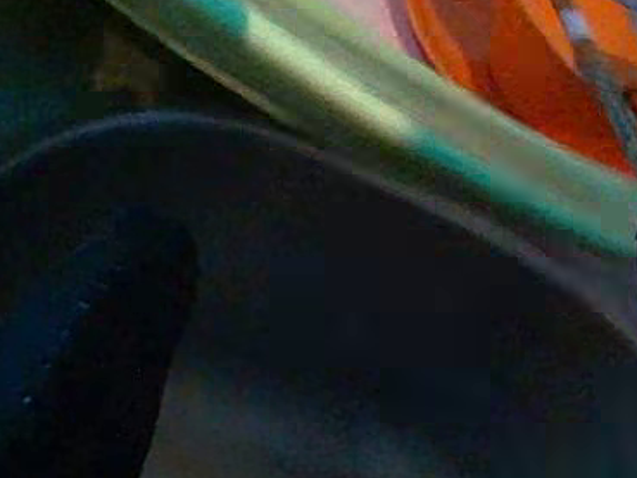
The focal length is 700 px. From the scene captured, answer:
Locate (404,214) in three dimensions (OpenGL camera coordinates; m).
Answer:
(0.036, 0.010, -0.288)

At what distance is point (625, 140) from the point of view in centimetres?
26.5

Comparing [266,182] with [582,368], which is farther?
[582,368]

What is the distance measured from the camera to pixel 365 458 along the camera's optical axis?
15.52 inches

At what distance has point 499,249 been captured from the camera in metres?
0.31

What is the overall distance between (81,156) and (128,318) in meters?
0.13

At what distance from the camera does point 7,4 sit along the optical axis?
0.626 feet

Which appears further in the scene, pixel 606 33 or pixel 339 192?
pixel 606 33

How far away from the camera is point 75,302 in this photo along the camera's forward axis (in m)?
0.07

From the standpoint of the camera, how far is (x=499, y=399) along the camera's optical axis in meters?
0.36

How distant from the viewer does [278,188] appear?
26.3 centimetres

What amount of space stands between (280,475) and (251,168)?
0.19 meters

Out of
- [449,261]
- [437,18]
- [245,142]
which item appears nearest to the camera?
[245,142]

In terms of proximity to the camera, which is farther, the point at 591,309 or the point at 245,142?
the point at 591,309

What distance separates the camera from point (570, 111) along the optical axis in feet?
1.07

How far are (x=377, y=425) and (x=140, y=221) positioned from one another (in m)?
0.31

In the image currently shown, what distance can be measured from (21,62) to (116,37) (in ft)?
0.12

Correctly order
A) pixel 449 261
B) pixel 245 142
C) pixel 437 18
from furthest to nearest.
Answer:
1. pixel 437 18
2. pixel 449 261
3. pixel 245 142

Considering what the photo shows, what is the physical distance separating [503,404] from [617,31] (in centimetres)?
25.1

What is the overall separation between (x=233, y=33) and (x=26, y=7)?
0.426ft

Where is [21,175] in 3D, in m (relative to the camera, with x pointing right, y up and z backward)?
(-0.073, 0.016, -0.177)

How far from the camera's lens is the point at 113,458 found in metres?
0.08

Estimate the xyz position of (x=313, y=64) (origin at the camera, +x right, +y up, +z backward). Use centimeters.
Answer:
(-0.1, 2.4, -9.3)
